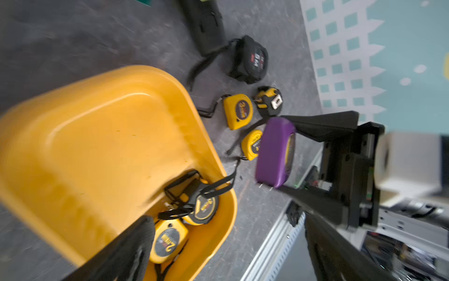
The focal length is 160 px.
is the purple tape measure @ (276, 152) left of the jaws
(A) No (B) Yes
A
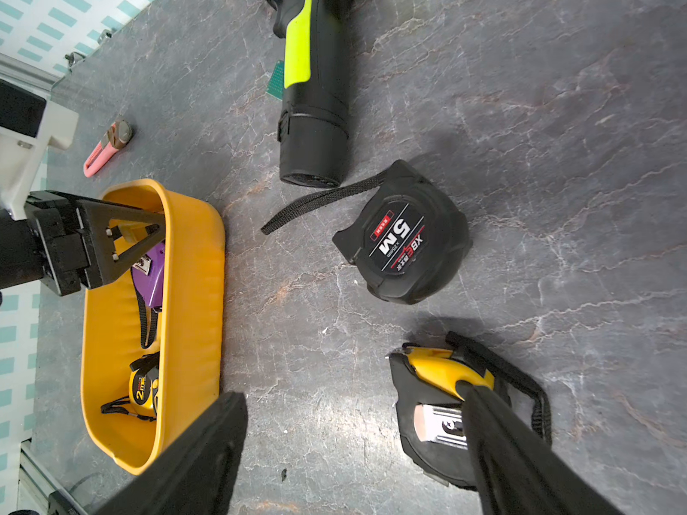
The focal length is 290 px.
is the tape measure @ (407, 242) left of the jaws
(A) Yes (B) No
B
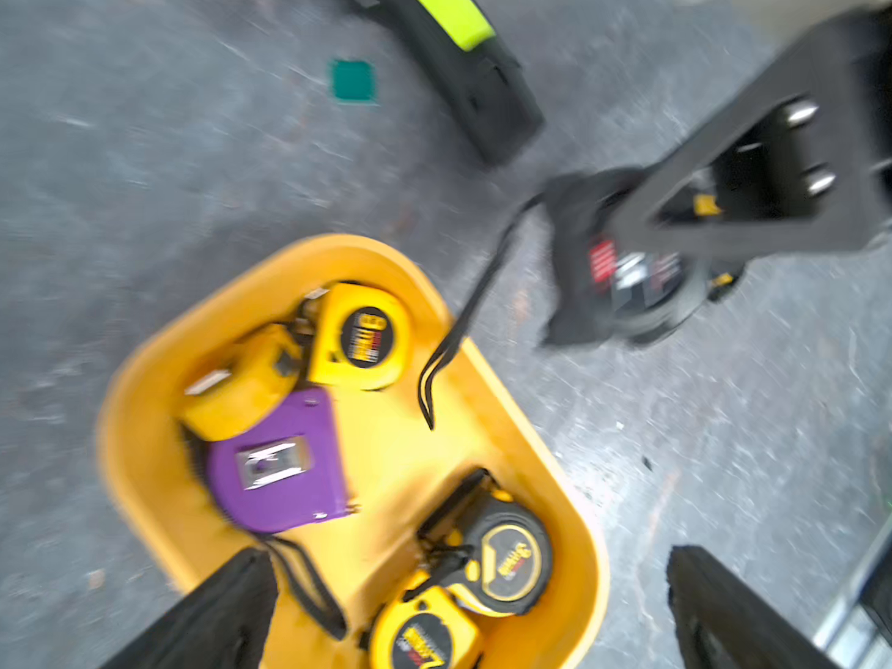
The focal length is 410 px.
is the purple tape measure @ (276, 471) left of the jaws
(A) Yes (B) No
A
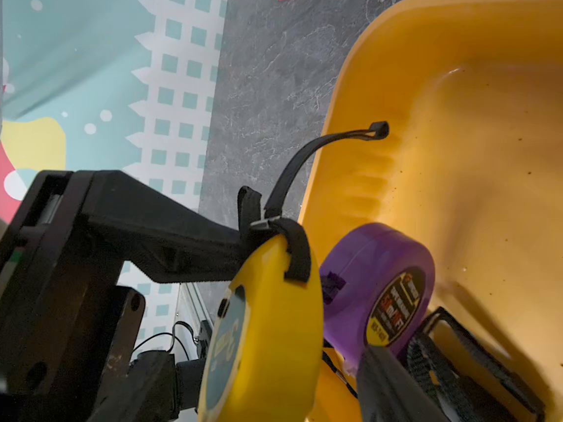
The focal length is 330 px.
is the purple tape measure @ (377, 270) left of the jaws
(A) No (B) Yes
A
